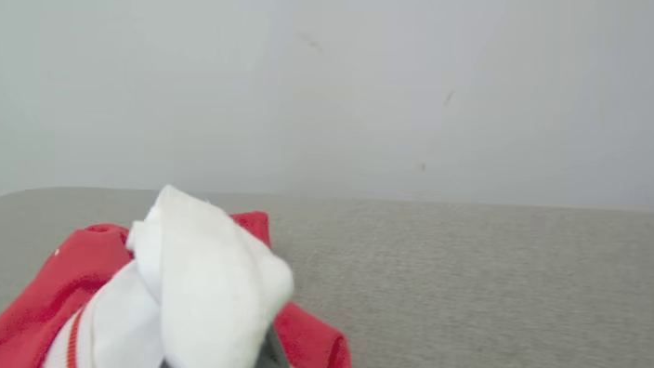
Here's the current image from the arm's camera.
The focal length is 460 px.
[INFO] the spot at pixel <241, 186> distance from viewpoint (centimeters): 75
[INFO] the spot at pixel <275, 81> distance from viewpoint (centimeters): 63
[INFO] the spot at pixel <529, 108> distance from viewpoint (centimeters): 56
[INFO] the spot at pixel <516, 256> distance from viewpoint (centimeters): 31
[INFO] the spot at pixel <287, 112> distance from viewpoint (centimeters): 65
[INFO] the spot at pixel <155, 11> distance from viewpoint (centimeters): 62
